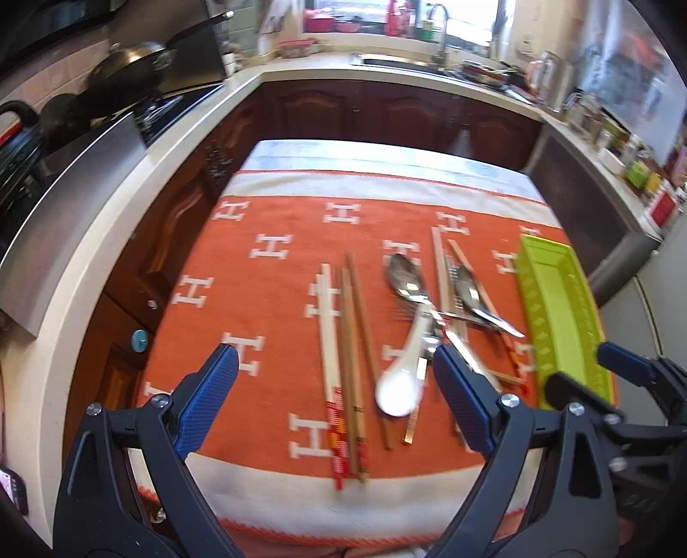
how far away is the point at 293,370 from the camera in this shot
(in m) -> 0.278
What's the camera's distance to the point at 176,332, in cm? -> 29.0
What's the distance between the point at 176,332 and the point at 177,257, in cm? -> 20.8
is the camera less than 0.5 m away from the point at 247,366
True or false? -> true
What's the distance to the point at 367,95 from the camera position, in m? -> 0.752
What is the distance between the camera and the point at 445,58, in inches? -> 34.5
